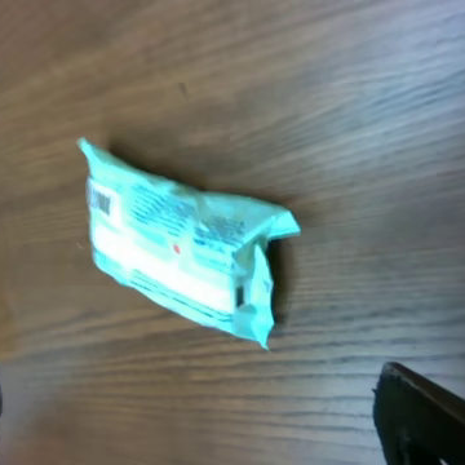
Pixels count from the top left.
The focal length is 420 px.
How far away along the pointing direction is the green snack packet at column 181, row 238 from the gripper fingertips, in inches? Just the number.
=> 4.0
